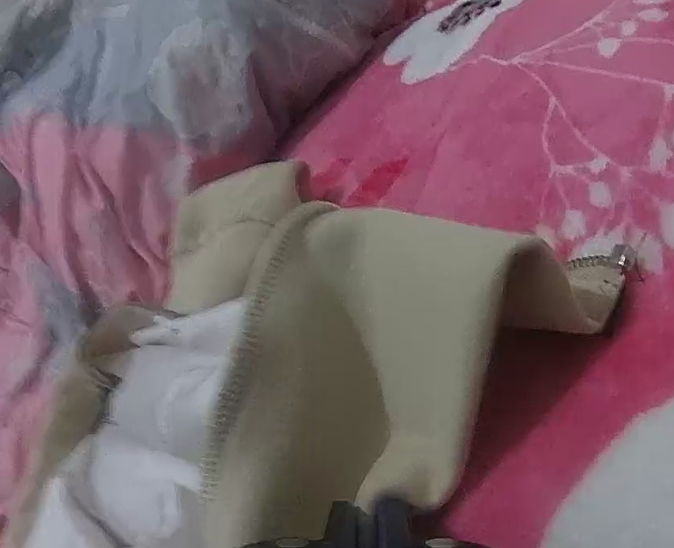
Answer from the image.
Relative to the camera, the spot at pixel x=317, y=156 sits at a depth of 19.0 inches.
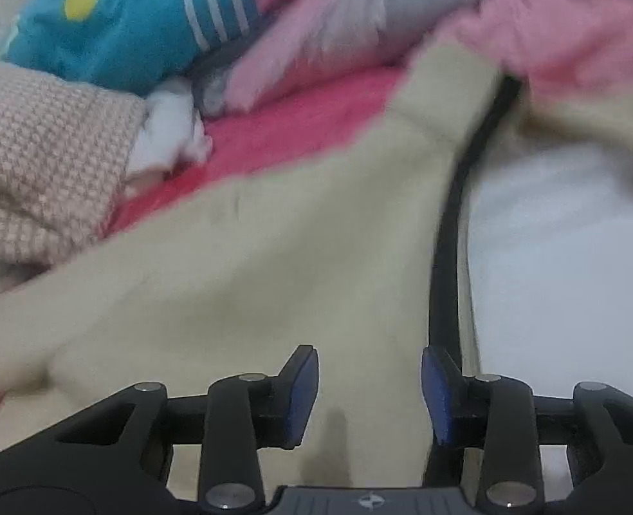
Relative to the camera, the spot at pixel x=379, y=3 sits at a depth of 14.2 inches.
